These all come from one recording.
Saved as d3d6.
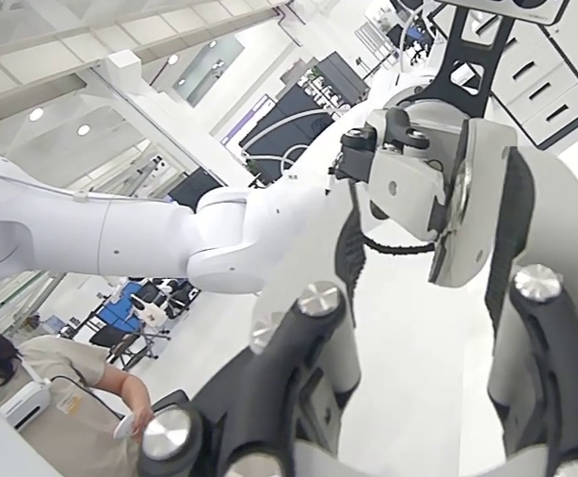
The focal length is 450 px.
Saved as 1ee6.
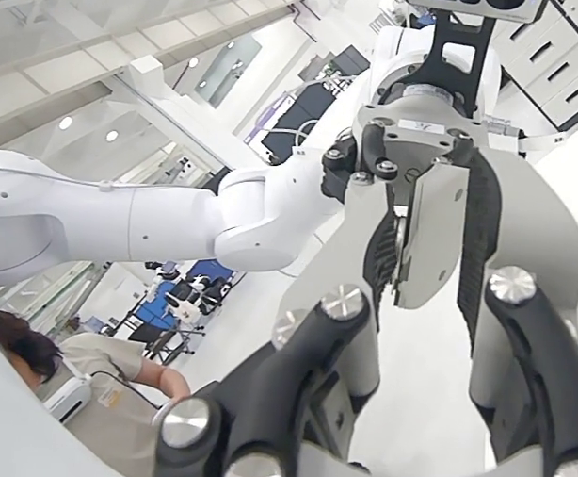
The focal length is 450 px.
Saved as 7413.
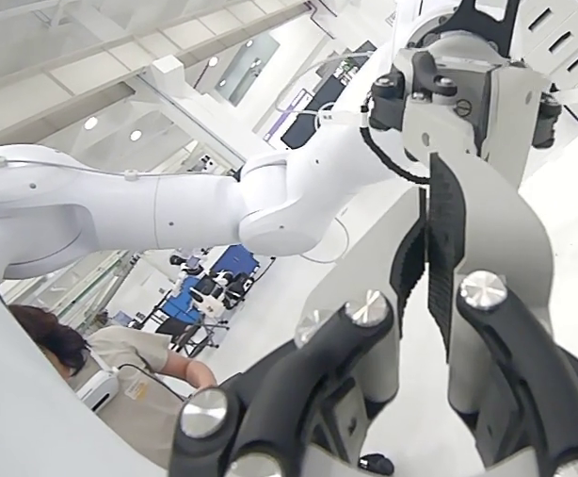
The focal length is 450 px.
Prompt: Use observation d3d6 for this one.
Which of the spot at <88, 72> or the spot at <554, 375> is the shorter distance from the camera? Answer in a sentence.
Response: When the spot at <88, 72> and the spot at <554, 375> are compared by distance to the camera, the closer is the spot at <554, 375>.

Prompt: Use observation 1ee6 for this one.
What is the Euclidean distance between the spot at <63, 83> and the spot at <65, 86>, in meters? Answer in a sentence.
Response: The distance of the spot at <63, 83> from the spot at <65, 86> is about 0.03 m.

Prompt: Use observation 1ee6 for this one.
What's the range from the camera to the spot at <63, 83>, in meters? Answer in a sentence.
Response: Measured from the camera, the spot at <63, 83> is 4.65 m away.

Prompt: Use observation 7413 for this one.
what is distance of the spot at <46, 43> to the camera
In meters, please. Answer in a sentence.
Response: The distance between the camera and the spot at <46, 43> comes out to 4.67 m.

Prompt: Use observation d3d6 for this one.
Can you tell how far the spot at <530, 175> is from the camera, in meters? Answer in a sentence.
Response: The depth of the spot at <530, 175> is 0.09 m.

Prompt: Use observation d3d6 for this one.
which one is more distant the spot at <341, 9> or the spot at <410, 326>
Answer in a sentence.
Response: Between the spot at <410, 326> and the spot at <341, 9>, the one that lies farther from the camera is the spot at <341, 9>.

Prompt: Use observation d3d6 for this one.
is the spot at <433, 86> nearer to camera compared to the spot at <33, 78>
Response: yes

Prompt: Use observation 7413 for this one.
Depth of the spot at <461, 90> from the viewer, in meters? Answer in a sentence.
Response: The spot at <461, 90> appears at a camera distance of 0.19 m.

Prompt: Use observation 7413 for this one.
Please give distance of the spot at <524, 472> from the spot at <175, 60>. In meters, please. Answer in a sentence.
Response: The distance from the spot at <524, 472> to the spot at <175, 60> is 5.66 m.

